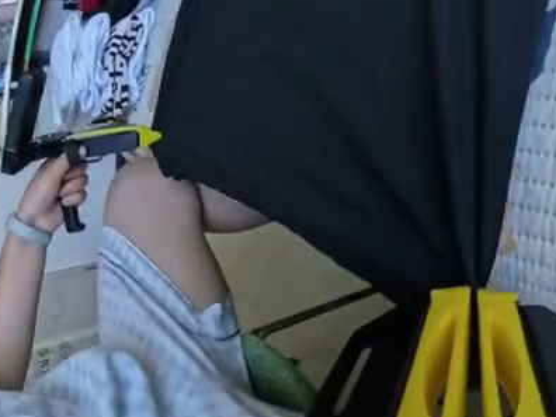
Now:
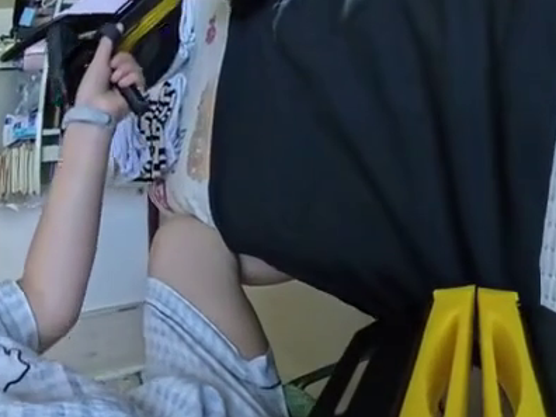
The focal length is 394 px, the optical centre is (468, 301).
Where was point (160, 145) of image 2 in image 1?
[124, 81]
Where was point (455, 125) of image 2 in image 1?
[445, 20]
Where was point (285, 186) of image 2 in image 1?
[250, 106]
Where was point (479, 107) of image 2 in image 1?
out of view
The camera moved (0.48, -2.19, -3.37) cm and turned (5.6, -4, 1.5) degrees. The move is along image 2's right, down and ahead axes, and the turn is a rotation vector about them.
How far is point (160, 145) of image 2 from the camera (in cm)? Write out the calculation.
Match in image 1: (124, 81)
Lens distortion: too large to triangulate
Depth ≈ 52.3 cm
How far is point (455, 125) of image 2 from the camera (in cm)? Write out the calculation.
Match in image 1: (445, 20)
Lens distortion: too large to triangulate
Depth ≈ 21.8 cm
